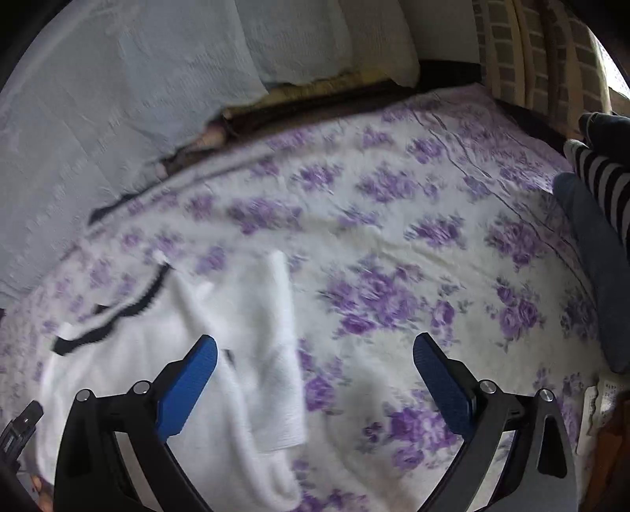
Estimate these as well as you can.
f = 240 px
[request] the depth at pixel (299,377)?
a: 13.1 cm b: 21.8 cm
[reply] a: 13.1 cm
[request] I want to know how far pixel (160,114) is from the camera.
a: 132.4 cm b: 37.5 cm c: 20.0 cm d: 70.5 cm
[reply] b: 37.5 cm
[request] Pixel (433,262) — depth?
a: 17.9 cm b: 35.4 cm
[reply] a: 17.9 cm
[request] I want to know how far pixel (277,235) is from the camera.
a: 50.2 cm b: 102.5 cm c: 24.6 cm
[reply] c: 24.6 cm
